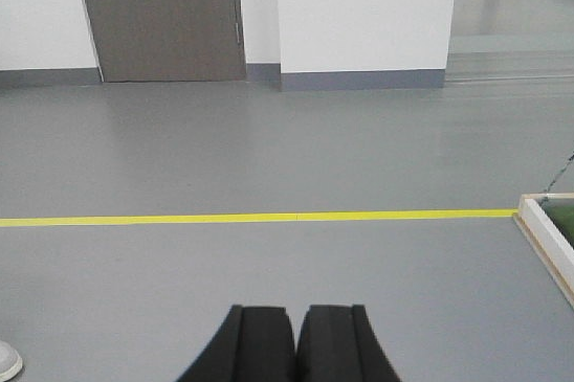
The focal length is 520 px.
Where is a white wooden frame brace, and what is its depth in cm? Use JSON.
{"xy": [564, 255], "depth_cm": 146.5}
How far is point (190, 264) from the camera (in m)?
1.62
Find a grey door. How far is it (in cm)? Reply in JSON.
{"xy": [167, 28], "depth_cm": 312.2}
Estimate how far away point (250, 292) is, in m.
1.49
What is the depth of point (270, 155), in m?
2.30
